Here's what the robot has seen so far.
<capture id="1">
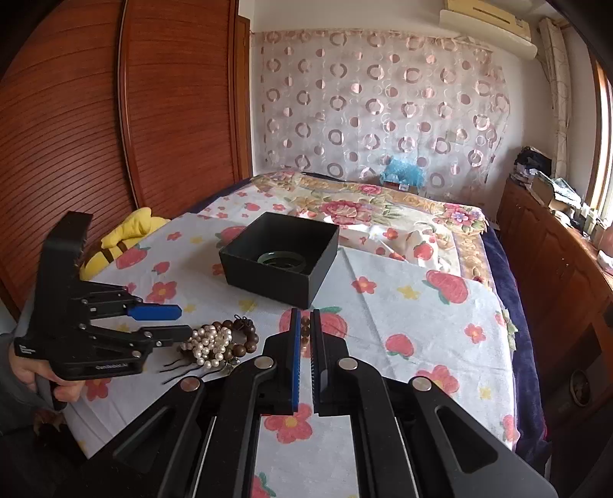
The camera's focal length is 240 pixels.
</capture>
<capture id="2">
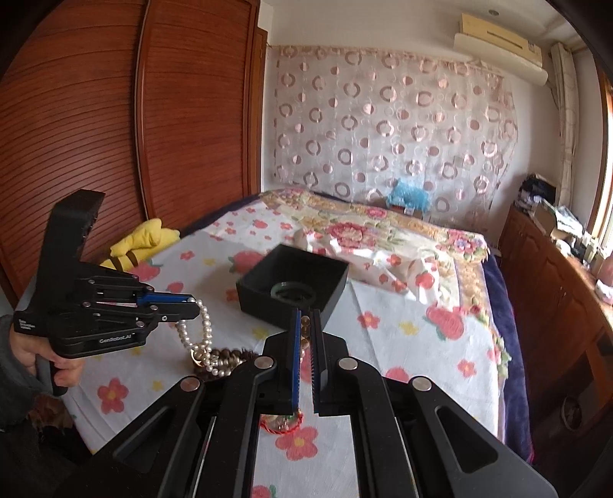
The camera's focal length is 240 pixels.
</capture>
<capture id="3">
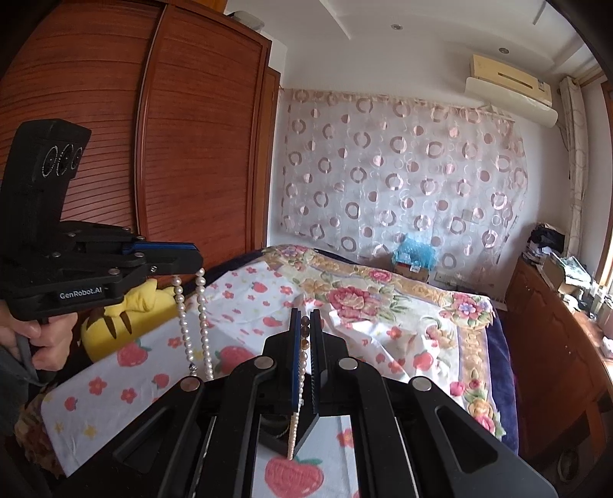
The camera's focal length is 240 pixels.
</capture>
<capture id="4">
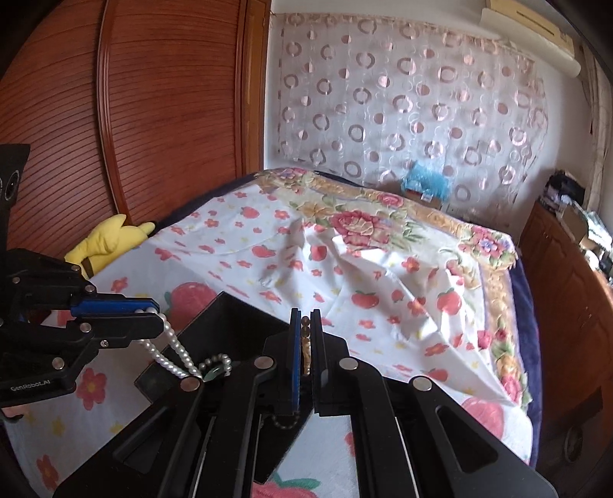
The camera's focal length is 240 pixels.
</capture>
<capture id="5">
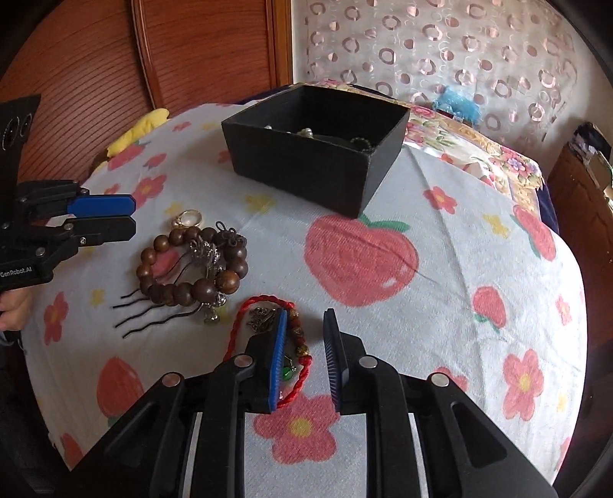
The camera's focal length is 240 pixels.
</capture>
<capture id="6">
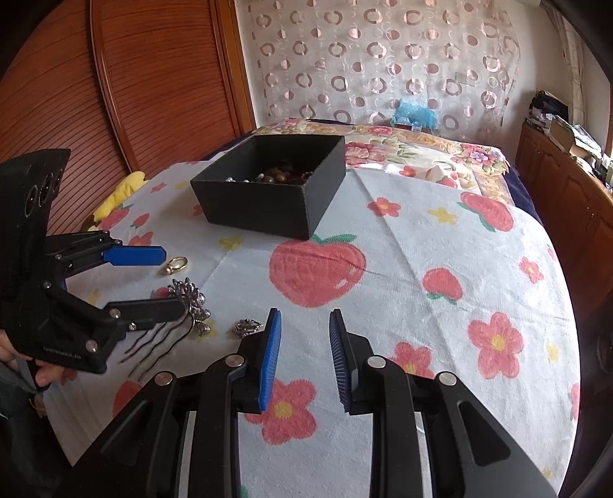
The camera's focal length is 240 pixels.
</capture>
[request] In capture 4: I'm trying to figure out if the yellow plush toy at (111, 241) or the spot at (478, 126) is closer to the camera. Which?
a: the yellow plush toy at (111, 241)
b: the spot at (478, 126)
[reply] a
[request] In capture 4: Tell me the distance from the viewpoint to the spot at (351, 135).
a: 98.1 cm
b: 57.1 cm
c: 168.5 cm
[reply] c
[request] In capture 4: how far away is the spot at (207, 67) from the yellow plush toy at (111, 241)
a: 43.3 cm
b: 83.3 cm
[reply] b
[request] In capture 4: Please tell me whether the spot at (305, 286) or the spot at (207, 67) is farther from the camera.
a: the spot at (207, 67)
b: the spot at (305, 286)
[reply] a
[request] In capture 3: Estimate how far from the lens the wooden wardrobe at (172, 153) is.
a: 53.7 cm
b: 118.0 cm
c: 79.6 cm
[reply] c
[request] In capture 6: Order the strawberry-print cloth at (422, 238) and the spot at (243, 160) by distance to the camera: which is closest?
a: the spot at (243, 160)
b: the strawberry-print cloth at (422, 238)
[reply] b
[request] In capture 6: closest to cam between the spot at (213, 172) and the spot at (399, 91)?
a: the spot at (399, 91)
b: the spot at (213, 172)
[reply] b
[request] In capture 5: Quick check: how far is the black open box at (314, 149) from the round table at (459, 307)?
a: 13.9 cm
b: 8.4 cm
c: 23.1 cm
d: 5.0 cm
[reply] a
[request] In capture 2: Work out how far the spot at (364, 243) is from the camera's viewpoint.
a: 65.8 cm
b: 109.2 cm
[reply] b
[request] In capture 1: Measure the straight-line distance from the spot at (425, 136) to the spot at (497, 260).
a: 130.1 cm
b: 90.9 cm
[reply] a
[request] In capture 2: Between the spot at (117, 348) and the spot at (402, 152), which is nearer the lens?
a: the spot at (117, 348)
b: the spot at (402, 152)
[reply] a
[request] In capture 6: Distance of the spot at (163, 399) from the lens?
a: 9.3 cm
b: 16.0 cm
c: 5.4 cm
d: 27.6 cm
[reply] c
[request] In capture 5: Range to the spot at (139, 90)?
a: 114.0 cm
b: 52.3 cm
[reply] b
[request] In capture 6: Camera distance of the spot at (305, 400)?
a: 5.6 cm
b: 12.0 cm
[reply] b
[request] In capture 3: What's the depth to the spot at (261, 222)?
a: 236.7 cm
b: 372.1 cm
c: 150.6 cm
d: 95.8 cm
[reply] a
